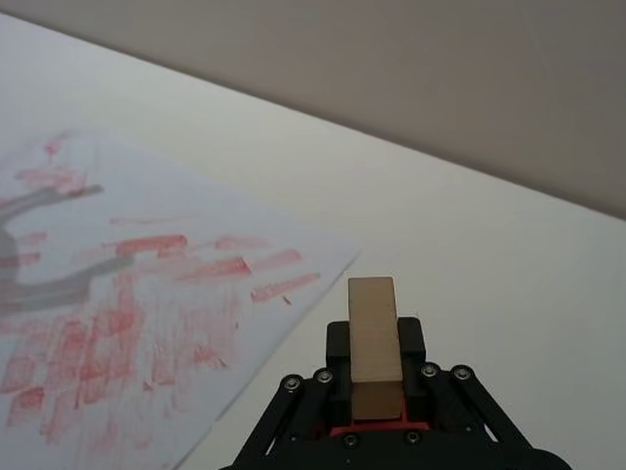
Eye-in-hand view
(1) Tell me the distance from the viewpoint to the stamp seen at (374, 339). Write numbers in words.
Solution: one hundred fifty-seven millimetres
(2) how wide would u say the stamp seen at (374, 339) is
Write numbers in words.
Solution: seventeen millimetres
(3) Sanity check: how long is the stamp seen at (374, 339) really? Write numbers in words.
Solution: forty-nine millimetres
